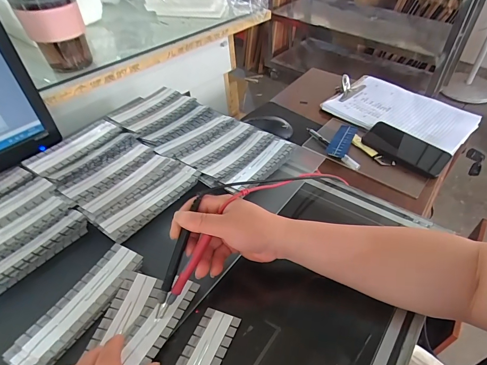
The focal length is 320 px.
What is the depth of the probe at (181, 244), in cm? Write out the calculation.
Edge pixels: (216, 187), (159, 318)
Actual size ~ 14.8 cm
Size in the image = sqrt((216 - 159)**2 + (318 - 187)**2) = 143 px
Depth = focal length * actual size / size in the image = 320 * 14.8 / 143 = 33.1 cm
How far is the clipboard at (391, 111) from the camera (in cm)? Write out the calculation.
Edge pixels: (330, 97), (461, 145)
Actual size ~ 32.6 cm
Size in the image = sqrt((461 - 330)**2 + (145 - 97)**2) = 140 px
Depth = focal length * actual size / size in the image = 320 * 32.6 / 140 = 74.5 cm
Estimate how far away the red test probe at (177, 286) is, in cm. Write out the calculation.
Edge pixels: (249, 182), (155, 316)
Actual size ~ 16.8 cm
Size in the image = sqrt((249 - 155)**2 + (316 - 182)**2) = 164 px
Depth = focal length * actual size / size in the image = 320 * 16.8 / 164 = 32.8 cm
